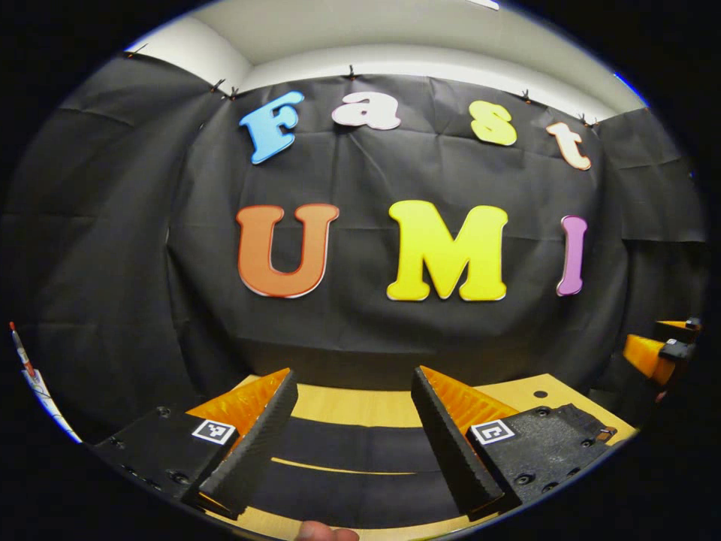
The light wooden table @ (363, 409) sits 51.7 cm from the camera.
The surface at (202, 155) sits 62.0 cm from the camera.
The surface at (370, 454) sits 32.9 cm from the camera.
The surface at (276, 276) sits 60.8 cm from the camera.
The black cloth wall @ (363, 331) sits 59.5 cm from the camera.
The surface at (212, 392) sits 64.1 cm from the camera.
